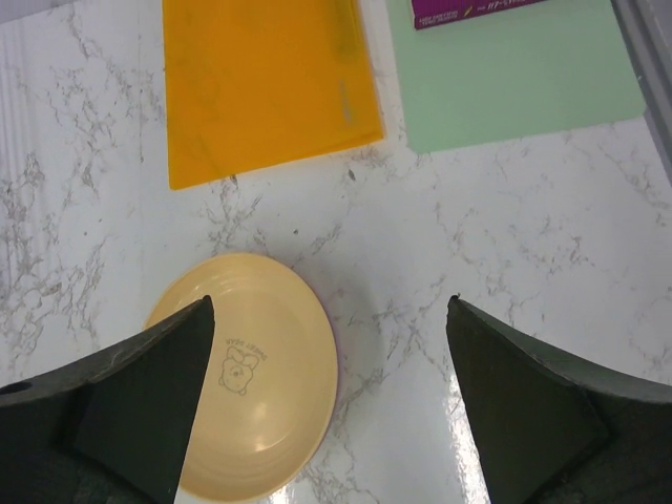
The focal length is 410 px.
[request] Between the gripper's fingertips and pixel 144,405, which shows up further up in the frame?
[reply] The gripper's fingertips are further up in the frame.
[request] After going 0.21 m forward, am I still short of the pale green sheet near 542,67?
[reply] yes
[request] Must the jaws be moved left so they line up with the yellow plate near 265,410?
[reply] yes
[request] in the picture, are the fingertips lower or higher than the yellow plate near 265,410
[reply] The fingertips are higher in the picture.
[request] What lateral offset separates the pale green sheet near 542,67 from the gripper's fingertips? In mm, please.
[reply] About 212 mm right, I think.
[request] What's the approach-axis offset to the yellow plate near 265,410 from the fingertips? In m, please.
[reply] 0.05 m.
